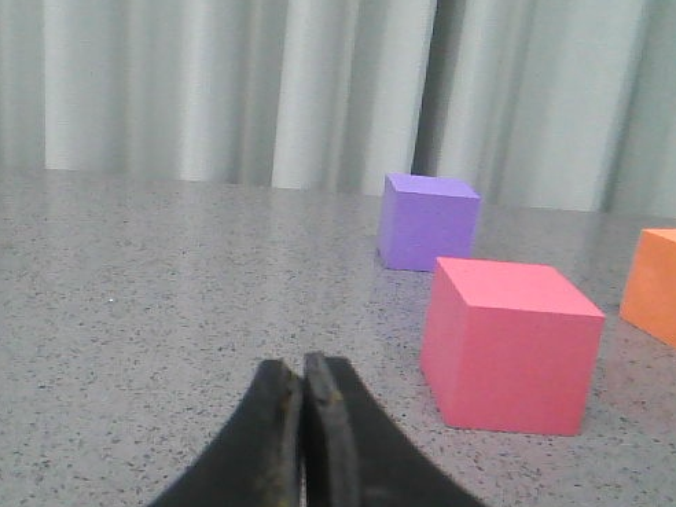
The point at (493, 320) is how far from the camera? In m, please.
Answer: 0.292m
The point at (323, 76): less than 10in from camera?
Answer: nope
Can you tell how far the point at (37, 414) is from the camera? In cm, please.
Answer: 28.0cm
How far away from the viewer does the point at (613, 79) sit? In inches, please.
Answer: 27.7in
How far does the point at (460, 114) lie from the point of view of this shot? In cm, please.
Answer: 70.8cm
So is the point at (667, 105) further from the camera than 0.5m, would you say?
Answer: yep
